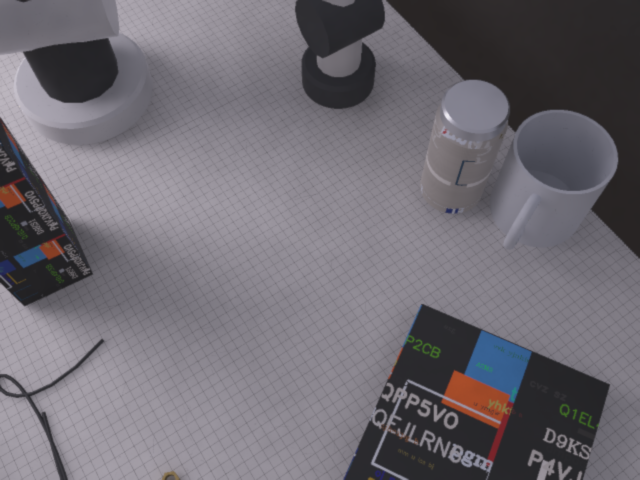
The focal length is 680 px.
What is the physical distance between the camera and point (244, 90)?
29.10 inches

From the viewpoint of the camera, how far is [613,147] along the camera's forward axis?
58.4 cm

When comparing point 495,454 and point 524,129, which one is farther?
point 524,129

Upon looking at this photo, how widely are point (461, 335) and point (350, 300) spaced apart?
10.5cm

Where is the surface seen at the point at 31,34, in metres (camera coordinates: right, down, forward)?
(-0.249, -0.178, 0.587)

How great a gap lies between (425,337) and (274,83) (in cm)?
33.3

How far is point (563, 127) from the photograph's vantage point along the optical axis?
2.030 feet

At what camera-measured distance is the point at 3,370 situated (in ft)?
1.947

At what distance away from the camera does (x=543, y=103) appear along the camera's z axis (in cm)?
87.9

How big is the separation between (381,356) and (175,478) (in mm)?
199

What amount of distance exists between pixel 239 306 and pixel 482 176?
24.9 cm

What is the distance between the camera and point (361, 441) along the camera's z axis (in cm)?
54.0

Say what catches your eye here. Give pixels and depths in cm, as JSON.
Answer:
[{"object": "jar", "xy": [464, 145], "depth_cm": 56.4}]

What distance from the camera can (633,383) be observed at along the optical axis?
585mm

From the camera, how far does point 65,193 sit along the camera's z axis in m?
0.678

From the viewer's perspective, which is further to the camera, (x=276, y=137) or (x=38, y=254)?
(x=276, y=137)

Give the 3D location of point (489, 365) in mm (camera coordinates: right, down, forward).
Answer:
(142, 105, 569)
